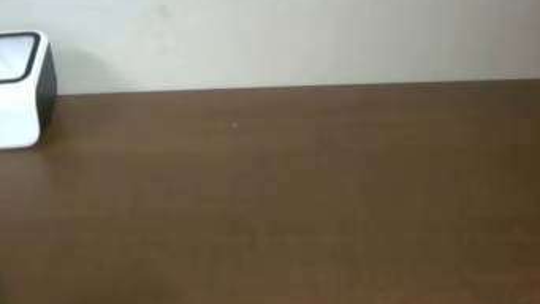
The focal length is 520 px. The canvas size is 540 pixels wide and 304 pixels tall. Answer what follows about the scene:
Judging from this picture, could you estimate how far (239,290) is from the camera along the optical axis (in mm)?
339

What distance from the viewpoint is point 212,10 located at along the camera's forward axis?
586mm

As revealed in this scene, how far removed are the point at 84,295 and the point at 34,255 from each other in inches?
2.48

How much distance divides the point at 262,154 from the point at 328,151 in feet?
0.206

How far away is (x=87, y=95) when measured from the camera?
2.023 feet

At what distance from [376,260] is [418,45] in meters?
0.339

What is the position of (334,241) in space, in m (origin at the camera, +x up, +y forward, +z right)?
(-0.065, 0.385, 0.046)

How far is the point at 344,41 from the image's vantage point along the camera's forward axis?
0.616 m

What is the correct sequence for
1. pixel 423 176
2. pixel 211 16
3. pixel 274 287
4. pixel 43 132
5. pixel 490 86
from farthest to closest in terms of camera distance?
pixel 490 86, pixel 211 16, pixel 43 132, pixel 423 176, pixel 274 287

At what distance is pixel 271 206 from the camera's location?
16.57 inches

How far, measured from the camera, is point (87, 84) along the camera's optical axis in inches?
24.53

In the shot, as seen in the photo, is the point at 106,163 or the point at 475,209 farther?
the point at 106,163

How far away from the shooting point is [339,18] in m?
0.601

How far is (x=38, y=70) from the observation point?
1.643 ft

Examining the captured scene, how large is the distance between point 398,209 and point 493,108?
8.92 inches

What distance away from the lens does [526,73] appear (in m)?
0.650

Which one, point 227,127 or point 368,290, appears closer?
point 368,290

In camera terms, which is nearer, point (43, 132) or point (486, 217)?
point (486, 217)

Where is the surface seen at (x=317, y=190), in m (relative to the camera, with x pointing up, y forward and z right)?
(-0.032, 0.442, 0.038)

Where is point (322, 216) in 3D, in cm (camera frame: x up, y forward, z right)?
(-5.0, 41.1, 3.9)

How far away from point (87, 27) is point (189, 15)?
12.3 centimetres

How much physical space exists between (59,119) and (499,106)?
0.481 m

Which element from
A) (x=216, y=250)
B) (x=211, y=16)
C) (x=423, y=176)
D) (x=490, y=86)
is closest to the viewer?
(x=216, y=250)
